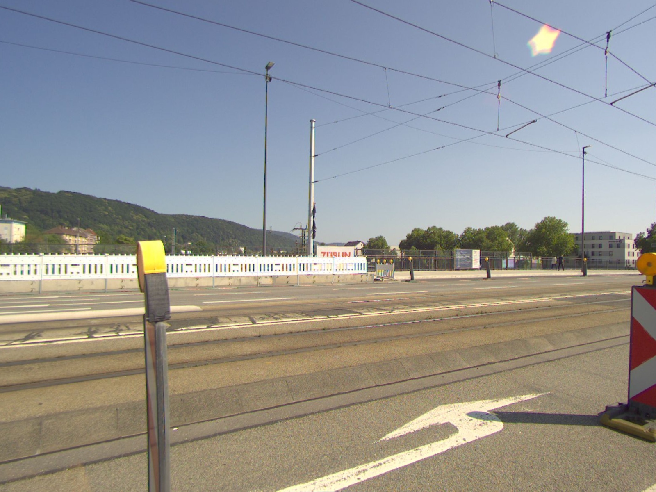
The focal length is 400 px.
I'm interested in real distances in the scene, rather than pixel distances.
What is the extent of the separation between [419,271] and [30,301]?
24.6m

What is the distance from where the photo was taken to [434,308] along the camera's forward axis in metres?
8.92

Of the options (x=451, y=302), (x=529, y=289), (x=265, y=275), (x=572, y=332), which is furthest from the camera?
(x=265, y=275)

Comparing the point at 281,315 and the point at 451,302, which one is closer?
the point at 281,315

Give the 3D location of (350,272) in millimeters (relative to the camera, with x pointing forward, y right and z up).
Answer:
(22418, 1235, -1399)

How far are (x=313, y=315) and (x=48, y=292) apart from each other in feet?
39.2

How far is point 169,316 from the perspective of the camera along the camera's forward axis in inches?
305

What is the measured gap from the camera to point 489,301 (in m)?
10.2

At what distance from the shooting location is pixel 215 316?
25.3 ft

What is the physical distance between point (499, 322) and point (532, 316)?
1.34 m

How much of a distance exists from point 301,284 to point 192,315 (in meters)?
10.7

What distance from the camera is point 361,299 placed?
10.7 meters

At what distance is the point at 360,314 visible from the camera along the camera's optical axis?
7.93 m

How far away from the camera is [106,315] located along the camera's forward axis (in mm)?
7794

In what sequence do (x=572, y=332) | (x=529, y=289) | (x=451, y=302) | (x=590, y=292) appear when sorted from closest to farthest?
(x=572, y=332) < (x=451, y=302) < (x=590, y=292) < (x=529, y=289)

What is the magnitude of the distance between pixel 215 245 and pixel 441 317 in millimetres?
21816

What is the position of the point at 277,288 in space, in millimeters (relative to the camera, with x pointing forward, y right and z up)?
(16328, -2051, -1662)

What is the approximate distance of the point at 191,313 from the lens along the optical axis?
8133 millimetres

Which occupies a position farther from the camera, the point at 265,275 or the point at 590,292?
the point at 265,275

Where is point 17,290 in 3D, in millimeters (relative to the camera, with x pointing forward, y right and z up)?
(15010, -11473, -1574)

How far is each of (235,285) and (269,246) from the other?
422 inches

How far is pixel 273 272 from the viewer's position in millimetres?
20446

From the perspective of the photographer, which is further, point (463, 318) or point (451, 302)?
point (451, 302)
